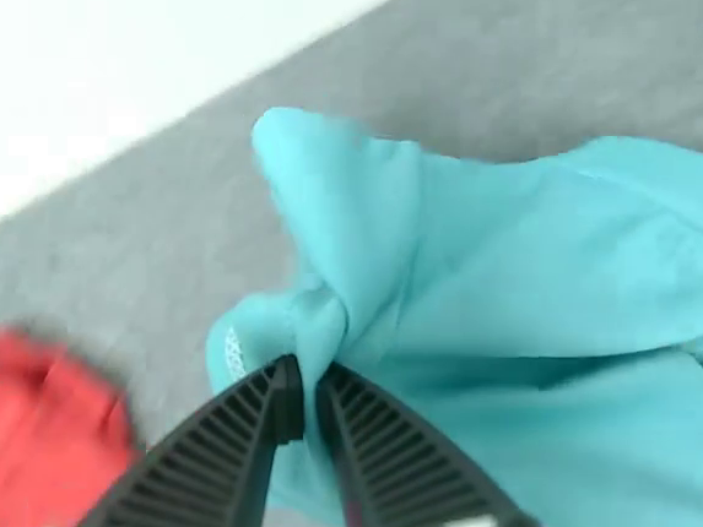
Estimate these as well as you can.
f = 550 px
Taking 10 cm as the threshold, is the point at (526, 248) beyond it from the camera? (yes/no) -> yes
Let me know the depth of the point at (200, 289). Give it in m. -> 0.321 m
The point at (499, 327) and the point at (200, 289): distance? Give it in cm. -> 18.2 cm
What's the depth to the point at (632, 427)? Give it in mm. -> 204 mm
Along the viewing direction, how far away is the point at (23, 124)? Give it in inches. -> 12.2 in
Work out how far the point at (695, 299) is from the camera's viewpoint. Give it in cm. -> 21.2 cm
